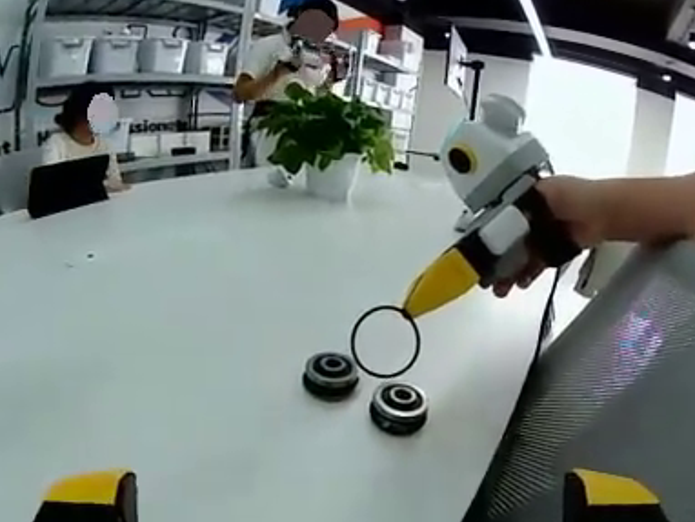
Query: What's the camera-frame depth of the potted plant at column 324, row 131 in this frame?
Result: 880 mm
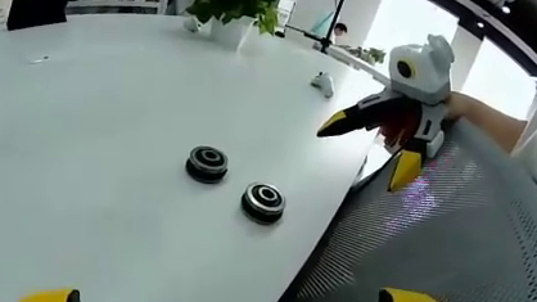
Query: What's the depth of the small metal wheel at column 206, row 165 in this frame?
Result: 274 mm
